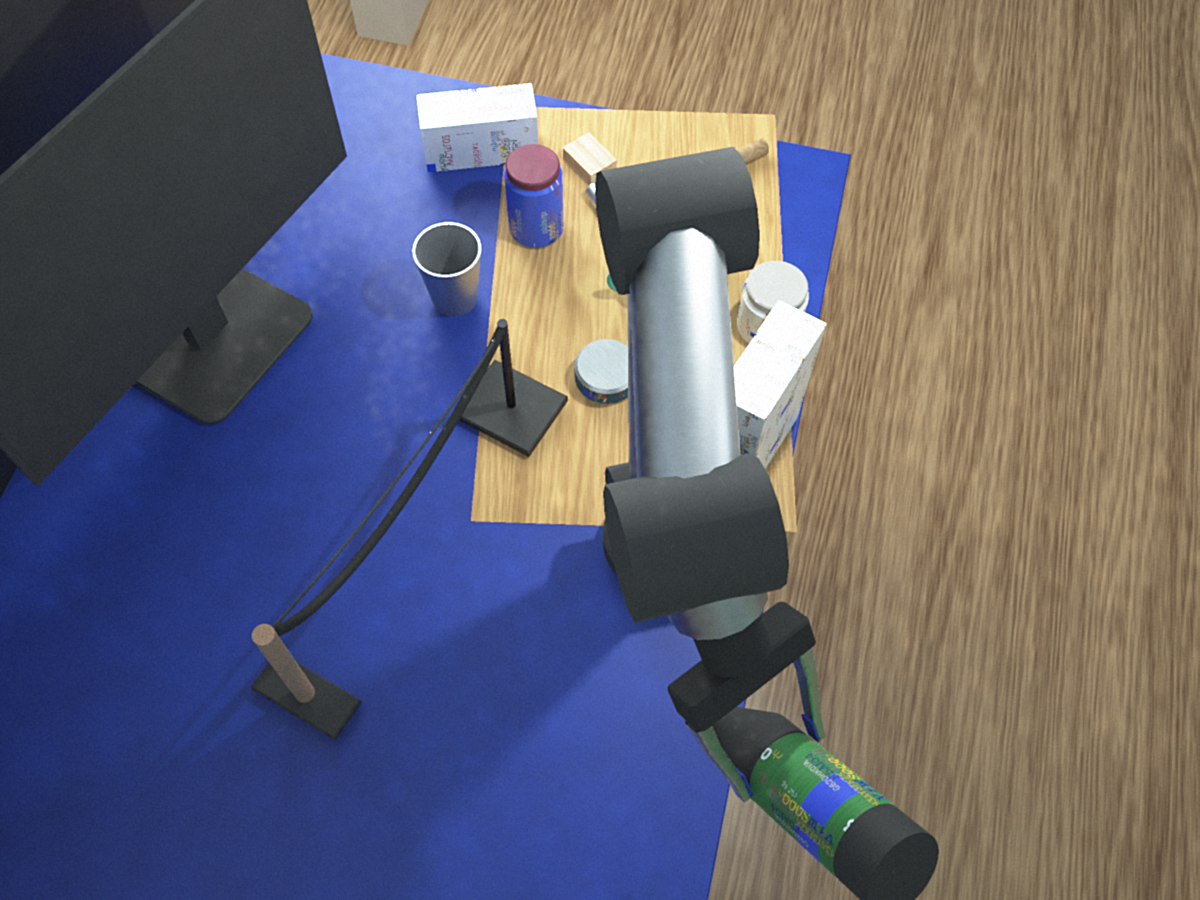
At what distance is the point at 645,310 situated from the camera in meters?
0.947

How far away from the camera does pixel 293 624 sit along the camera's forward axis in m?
1.224

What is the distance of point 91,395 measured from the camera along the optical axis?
1406 mm

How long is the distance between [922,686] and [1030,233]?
3.484 ft

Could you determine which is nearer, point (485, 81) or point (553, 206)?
point (553, 206)

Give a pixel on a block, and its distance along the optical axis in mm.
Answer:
(588,157), 1728 mm

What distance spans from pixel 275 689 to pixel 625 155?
920 millimetres

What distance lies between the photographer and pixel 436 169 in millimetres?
1741

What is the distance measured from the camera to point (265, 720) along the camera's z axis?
1354 mm

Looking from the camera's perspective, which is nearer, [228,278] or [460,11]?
[228,278]

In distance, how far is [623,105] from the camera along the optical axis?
8.852 ft

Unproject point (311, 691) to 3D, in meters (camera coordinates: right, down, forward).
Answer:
(-0.327, 0.274, 1.340)

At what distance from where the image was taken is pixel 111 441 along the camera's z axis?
1.525m

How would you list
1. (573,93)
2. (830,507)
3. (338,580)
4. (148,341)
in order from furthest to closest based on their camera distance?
(573,93)
(830,507)
(148,341)
(338,580)

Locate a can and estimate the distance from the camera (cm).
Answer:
(603,371), 154.1 cm

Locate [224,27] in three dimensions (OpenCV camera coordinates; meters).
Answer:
(-0.416, -0.468, 1.308)

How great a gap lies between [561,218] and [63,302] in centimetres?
66.6

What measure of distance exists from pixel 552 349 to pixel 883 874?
872mm

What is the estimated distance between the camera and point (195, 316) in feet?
4.968
